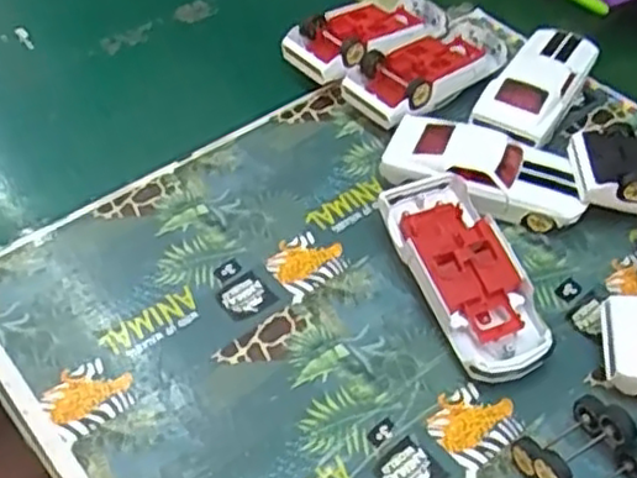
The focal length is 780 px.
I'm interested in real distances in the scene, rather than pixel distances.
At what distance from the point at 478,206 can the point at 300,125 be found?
0.149 metres

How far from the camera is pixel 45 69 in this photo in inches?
26.33

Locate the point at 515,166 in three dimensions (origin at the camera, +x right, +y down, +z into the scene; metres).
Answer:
(0.124, -0.046, 0.490)

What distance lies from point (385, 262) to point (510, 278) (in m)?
0.078

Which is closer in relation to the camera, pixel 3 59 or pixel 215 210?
pixel 215 210

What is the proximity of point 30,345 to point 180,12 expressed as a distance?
327 millimetres

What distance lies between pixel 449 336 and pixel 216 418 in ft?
0.432

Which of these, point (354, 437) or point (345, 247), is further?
point (345, 247)

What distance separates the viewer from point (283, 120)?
566 mm

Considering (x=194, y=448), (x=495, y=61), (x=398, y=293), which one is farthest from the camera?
(x=495, y=61)

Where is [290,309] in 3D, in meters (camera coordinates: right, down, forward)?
(-0.016, 0.041, 0.452)

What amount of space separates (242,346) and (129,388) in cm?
6.4

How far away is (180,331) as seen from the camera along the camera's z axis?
1.466ft

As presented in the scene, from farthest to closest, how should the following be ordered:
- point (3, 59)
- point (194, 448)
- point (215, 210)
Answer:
point (3, 59) → point (215, 210) → point (194, 448)

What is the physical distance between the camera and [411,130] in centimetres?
51.3

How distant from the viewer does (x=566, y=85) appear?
1.745ft

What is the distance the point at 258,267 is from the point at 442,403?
0.139 m

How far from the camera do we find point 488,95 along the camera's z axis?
532 mm

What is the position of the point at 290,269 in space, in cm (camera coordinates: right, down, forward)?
(-1.7, 1.9, 47.2)

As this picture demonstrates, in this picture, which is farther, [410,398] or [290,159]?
[290,159]

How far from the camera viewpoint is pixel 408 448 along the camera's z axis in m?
0.391

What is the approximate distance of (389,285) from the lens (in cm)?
46.1

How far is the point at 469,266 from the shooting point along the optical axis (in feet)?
1.419
